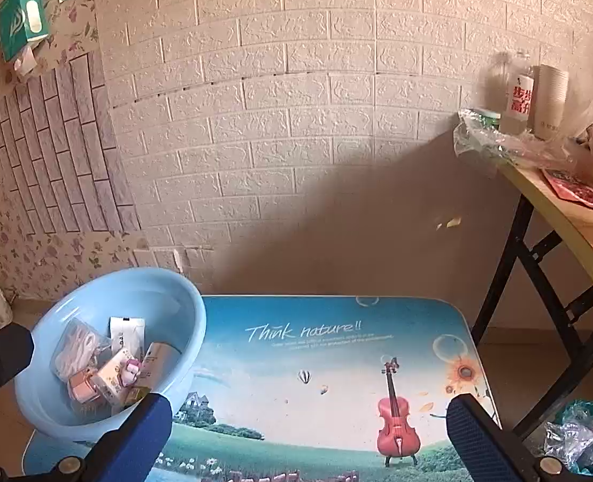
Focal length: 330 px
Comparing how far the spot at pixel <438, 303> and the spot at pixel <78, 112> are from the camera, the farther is the spot at pixel <78, 112>.
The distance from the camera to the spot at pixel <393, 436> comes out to 283 millimetres.
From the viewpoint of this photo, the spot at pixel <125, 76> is 710 millimetres away.
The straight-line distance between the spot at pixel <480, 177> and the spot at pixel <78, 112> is 1131 millimetres.
